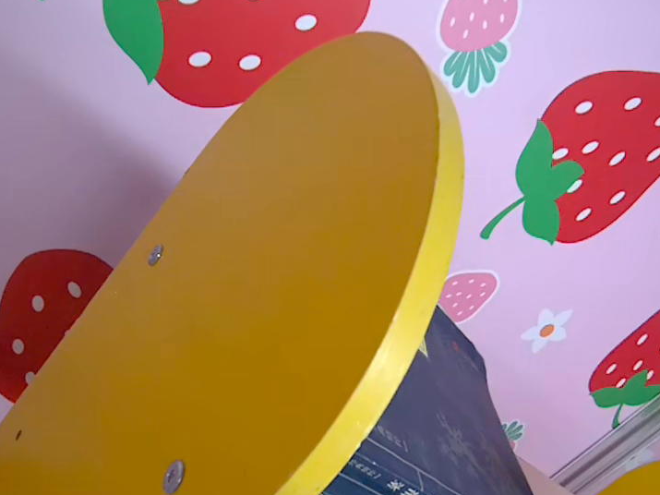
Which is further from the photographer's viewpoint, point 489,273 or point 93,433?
point 489,273

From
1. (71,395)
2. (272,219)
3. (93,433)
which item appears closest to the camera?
(272,219)

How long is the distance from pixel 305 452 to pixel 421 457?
0.310 feet

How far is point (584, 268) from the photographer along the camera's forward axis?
0.696m

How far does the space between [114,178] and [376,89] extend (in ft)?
1.085

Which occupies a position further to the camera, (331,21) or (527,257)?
(527,257)

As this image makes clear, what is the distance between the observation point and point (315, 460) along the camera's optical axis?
0.153m

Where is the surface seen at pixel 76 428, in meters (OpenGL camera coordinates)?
(-0.117, -0.078, -0.272)

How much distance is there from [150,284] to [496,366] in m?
0.549

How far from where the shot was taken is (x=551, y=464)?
0.898 metres

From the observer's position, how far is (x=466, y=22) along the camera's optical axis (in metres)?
0.519

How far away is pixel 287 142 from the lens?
250 mm

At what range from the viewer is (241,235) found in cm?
24.2

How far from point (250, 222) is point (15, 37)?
28.2 cm

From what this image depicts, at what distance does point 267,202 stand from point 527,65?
38.4 centimetres

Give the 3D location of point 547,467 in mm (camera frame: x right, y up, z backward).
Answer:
(328, -315, -901)

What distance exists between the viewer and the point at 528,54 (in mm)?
548

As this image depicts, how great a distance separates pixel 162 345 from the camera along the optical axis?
24.7cm

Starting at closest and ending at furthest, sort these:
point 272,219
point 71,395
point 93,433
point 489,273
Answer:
1. point 272,219
2. point 93,433
3. point 71,395
4. point 489,273

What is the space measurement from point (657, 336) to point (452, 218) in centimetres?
75.0

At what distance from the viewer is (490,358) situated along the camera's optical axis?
2.406ft

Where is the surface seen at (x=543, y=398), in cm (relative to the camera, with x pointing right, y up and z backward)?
(28.1, -19.2, -80.5)

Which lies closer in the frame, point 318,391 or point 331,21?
point 318,391
